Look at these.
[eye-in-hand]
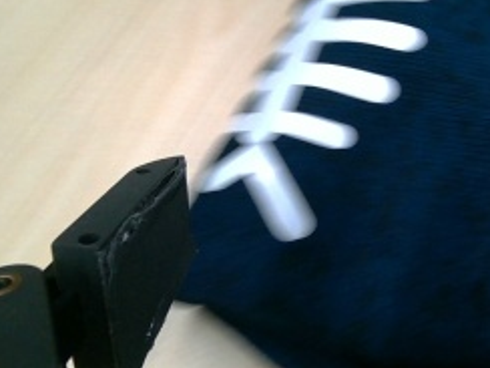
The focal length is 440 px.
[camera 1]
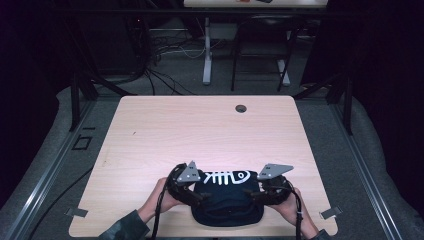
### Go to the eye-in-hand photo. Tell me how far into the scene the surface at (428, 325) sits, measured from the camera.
Judging by eye, the surface at (428, 325) is 125mm from the camera.

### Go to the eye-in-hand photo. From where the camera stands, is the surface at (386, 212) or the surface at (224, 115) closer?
Looking at the surface at (386, 212) and the surface at (224, 115), what sits nearer the lens is the surface at (386, 212).

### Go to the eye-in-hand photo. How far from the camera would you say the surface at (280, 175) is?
The estimated depth of the surface at (280, 175) from the camera is 139mm.

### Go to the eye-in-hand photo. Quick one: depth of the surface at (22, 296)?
Seen from the camera, the surface at (22, 296) lies at a depth of 67mm.

